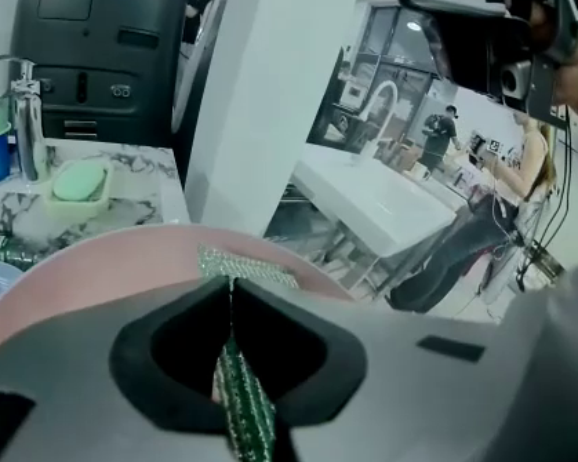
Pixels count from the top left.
1. How far does point column 137, row 124 lie from the point of view of this shot in centimetres?
around 46.2 centimeters
2. Of point column 111, row 120 and point column 191, row 73, which sits deeper in the scene?
point column 191, row 73
3. Point column 402, row 207 — depth in centimetres?
around 62.9 centimeters
4. Is point column 68, row 283 nearer the camera than point column 246, row 146 is?
yes
5. Tell me the distance from the camera to point column 282, row 104. Give it in centimetres.
around 36.9 centimeters
6. How much distance lies between point column 191, row 73 and point column 246, row 146, point to point in centimetres?
around 77.0 centimeters
7. Point column 68, row 283 to point column 282, row 104, how far in centimetres?
around 42.8 centimeters
